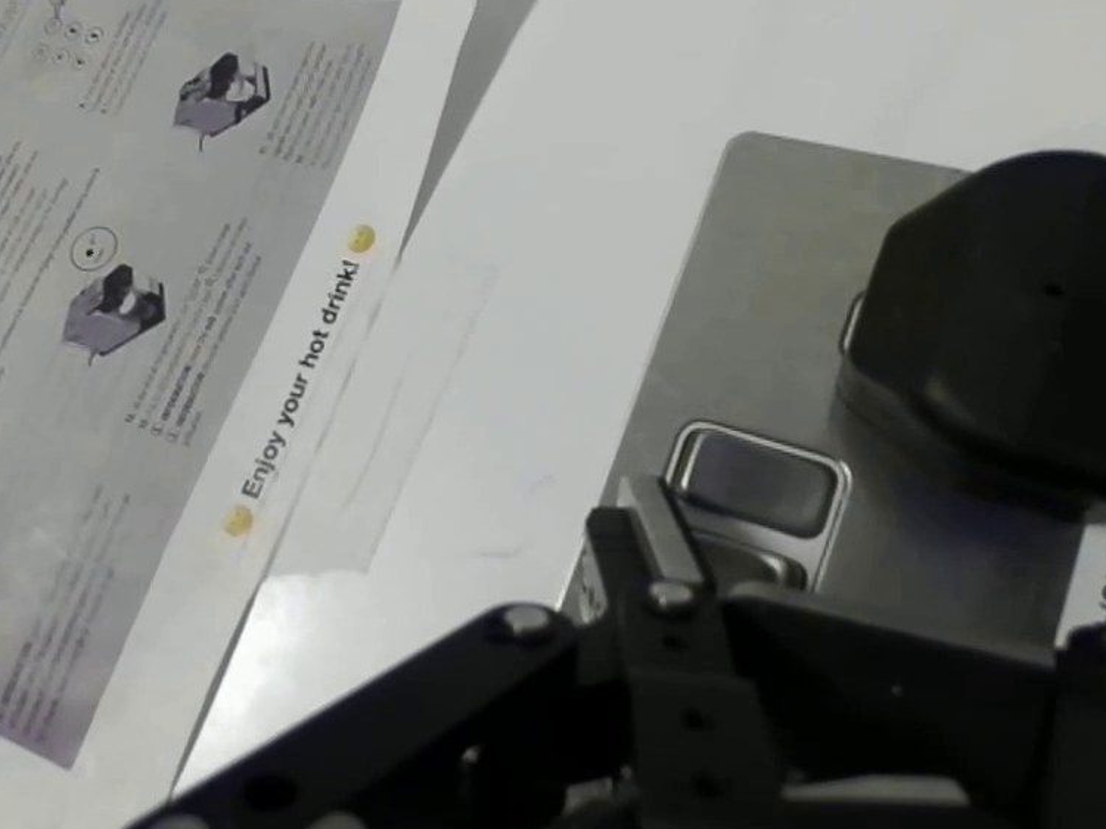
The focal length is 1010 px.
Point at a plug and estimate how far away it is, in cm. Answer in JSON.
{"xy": [1047, 311], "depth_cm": 14.3}
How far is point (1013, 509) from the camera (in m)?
0.16
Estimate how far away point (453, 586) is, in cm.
18.4
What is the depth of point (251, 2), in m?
0.24
